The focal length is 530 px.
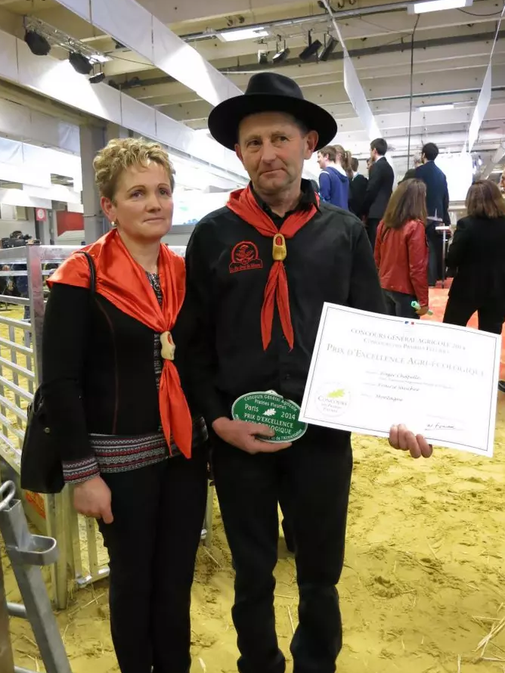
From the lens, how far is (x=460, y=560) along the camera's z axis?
90.7 inches

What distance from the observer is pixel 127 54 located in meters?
6.89

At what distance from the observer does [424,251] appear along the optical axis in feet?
11.9

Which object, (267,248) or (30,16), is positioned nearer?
(267,248)

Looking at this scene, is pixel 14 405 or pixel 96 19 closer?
pixel 14 405

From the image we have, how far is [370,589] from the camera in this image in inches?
84.2

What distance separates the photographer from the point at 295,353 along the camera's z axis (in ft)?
4.19

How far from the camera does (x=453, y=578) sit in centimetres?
220

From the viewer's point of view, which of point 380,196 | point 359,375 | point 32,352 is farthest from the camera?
point 380,196

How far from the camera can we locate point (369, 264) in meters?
1.35

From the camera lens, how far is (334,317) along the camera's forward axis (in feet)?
3.97

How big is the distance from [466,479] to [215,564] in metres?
1.59

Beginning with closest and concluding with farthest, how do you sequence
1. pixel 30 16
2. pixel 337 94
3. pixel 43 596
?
pixel 43 596, pixel 30 16, pixel 337 94

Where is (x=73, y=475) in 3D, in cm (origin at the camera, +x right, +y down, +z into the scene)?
(-42, 32, 126)

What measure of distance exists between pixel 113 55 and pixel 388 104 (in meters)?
5.90

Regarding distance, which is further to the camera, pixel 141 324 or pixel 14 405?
pixel 14 405

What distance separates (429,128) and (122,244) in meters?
12.7

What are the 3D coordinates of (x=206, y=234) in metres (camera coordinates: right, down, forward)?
(-0.12, -0.26, 1.35)

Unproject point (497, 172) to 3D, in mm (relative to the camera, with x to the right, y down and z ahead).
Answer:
(9002, -6035, 19249)

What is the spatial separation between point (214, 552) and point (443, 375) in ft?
5.16

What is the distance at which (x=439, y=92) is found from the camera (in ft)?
30.0

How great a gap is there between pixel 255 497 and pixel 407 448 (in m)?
0.41

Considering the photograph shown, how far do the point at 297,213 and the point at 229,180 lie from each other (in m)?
14.2
